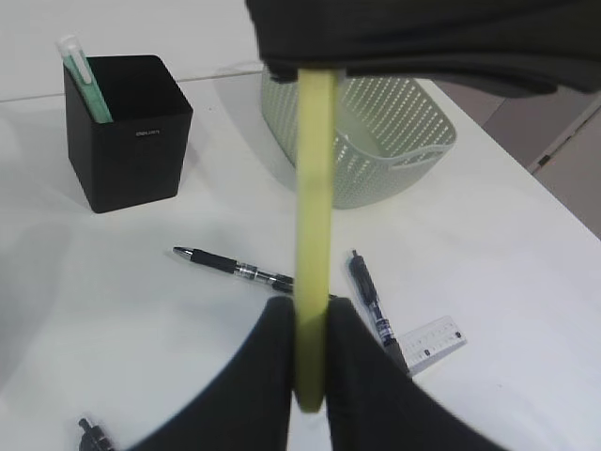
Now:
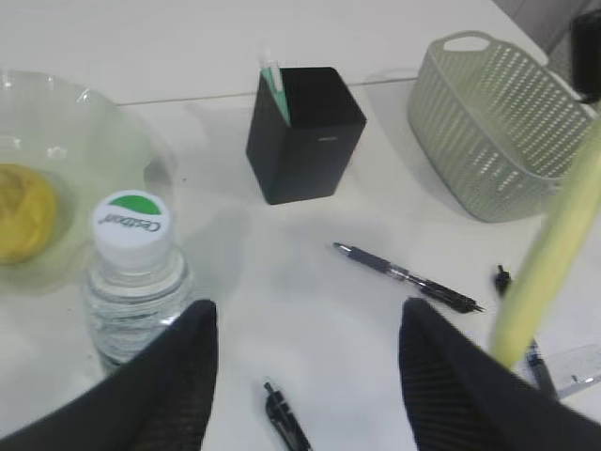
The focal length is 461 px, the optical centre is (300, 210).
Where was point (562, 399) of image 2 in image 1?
[415, 376]
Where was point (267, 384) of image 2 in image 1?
[82, 421]
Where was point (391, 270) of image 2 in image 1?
[238, 269]
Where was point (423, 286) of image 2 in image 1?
[274, 281]
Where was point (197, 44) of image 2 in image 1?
[13, 41]
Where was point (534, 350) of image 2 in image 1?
[387, 331]
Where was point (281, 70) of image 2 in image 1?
[88, 60]
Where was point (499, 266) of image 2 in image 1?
[353, 251]
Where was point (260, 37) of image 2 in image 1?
[93, 31]
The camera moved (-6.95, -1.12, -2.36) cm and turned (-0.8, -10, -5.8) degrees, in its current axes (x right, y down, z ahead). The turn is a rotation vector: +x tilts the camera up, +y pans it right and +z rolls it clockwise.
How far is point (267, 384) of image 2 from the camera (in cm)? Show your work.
Same point in image 1: (82, 421)
Lens distortion: small
With the camera's turn undone = (82, 421) rotated by (0.8, 10, 5.8) degrees = (157, 382)
Disparity in x = 157 - 267 = -110 px
Pixels from centre = 157 - 300 = -143 px
Depth = (focal length × move right - pixels from centre × move ahead) / disparity = (461 × (-6.95) - (-143) × (-2.36)) / (-110) = (-3203.95 - 337.48) / (-110) = -3541.43 / (-110) = 32.2 cm
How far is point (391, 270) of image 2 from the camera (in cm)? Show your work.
Same point in image 1: (238, 269)
Lens distortion: small
With the camera's turn undone = (238, 269) rotated by (0.8, 10, 5.8) degrees = (313, 260)
Disparity in x = 313 - 391 = -78 px
Pixels from centre = 313 - 300 = 13 px
Depth = (focal length × move right - pixels from centre × move ahead) / disparity = (461 × (-6.95) - 13 × (-2.36)) / (-78) = (-3203.95 - (-30.68)) / (-78) = -3173.27 / (-78) = 40.7 cm
